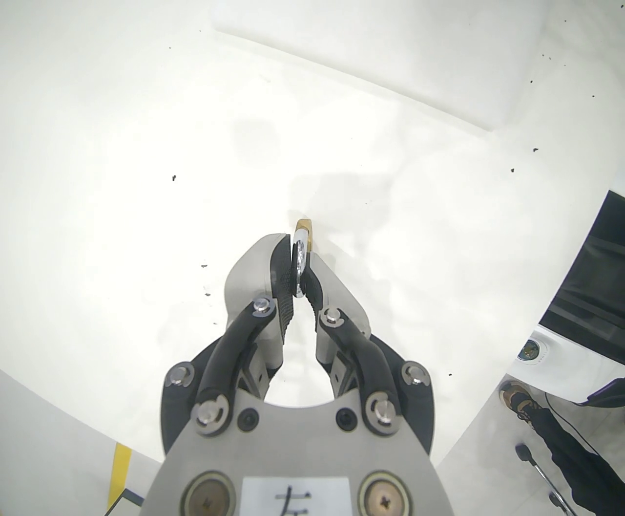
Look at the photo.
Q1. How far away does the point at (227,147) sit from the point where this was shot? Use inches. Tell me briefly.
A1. The distance from the camera to the point at (227,147) is 6.4 inches.

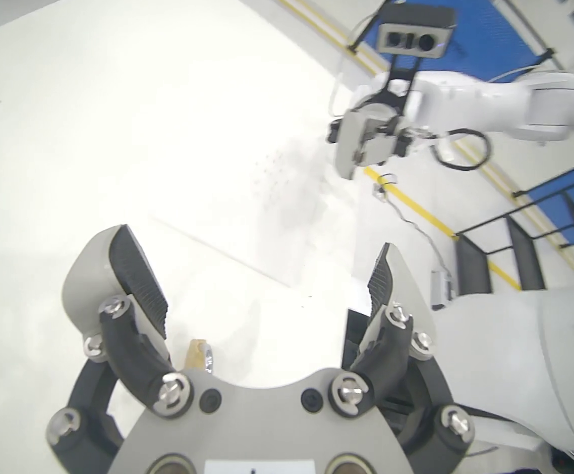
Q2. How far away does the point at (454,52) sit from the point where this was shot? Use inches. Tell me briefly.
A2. The distance from the camera to the point at (454,52) is 98.7 inches.

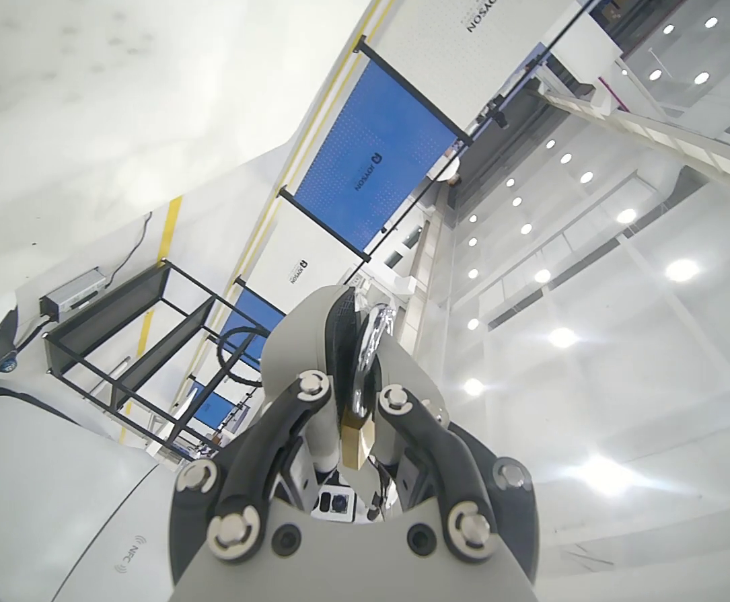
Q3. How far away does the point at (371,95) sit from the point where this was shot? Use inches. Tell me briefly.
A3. The distance from the camera to the point at (371,95) is 114.3 inches.

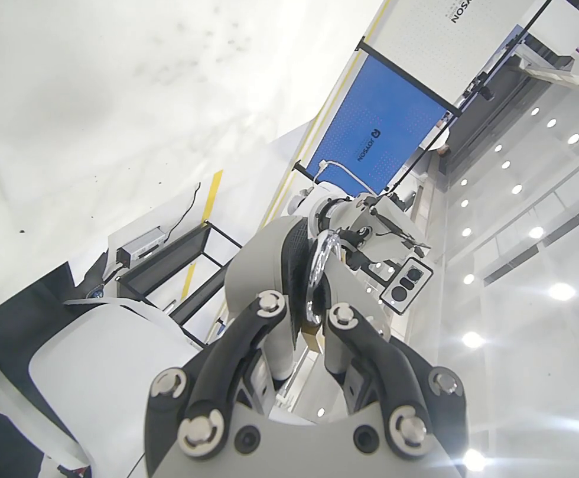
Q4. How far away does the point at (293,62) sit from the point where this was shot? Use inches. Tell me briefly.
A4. The distance from the camera to the point at (293,62) is 14.9 inches.

